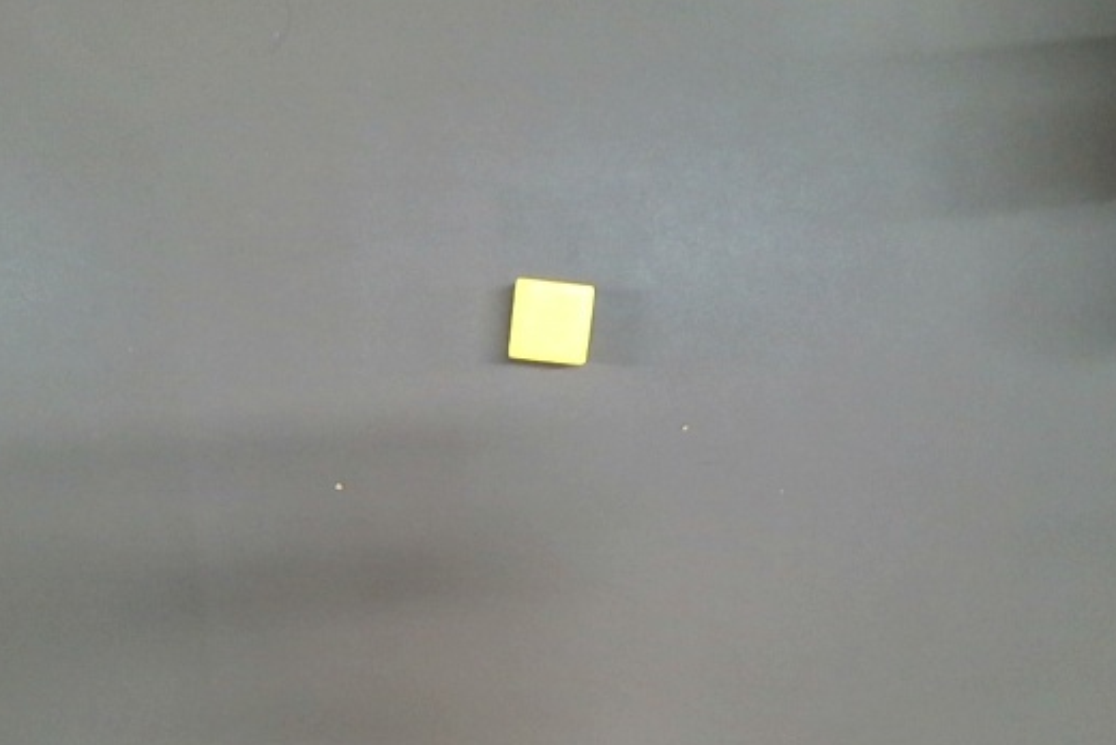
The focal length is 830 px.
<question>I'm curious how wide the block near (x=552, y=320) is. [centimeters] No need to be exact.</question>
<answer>About 5 centimeters.</answer>
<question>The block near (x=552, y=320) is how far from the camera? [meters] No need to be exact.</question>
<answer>About 0.52 meters.</answer>
